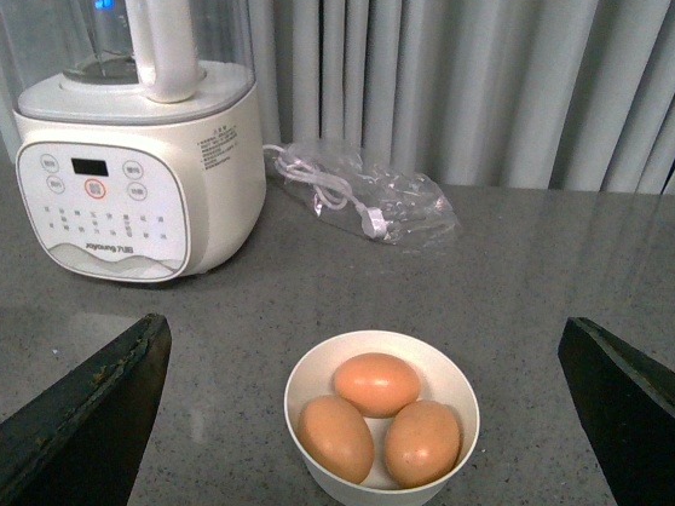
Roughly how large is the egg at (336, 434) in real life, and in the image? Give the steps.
Physical size ≈ 5.1 cm
Edges: (302, 412), (373, 459)
Size in pixels = √((373 - 302)² + (459 - 412)²) = 85 px
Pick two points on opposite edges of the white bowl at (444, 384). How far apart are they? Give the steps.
Physical size ≈ 11.7 cm
Edges: (286, 418), (479, 418)
Size in pixels = 479 - 286 = 193 px
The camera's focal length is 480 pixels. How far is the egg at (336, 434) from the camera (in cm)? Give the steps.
Distance = focal length × physical size / size in pixels = 480 × 5.1 / 85 = 28.8 cm
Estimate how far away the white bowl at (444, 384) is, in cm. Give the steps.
Distance = focal length × physical size / size in pixels = 480 × 11.7 / 193 = 29.1 cm
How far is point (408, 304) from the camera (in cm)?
44.5
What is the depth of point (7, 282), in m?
0.467
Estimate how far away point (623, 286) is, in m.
0.472
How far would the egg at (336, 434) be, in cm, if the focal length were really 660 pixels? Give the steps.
Distance = focal length × physical size / size in pixels = 660 × 5.1 / 85 = 39.6 cm
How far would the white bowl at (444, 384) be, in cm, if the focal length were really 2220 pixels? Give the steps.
Distance = focal length × physical size / size in pixels = 2220 × 11.7 / 193 = 134.6 cm
